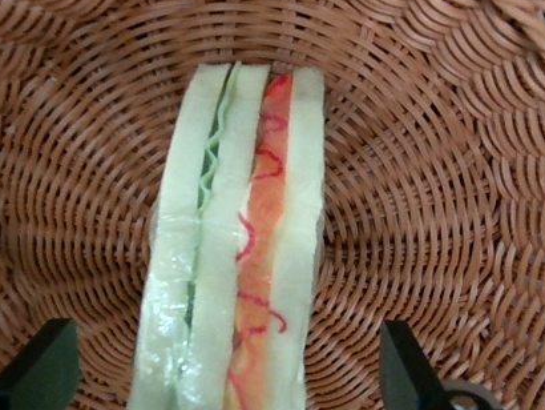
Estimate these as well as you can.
Q1. Report the depth value at the sandwich at (x=234, y=277). (in inches) Tell me briefly.
A1. Looks like 5.9 inches.

Q2. is the round reddish-brown basket at (x=467, y=103) left of the jaws
Yes or no?
A2. no

Q3. how far in front of the tool tip is the round reddish-brown basket at (x=467, y=103), along the approach
(in inches) Tell me briefly.
A3. 1.8 inches.

Q4. need the TCP aimed at the sandwich at (x=234, y=277), camera frame up or down? Tell me briefly.
A4. In the picture, up.

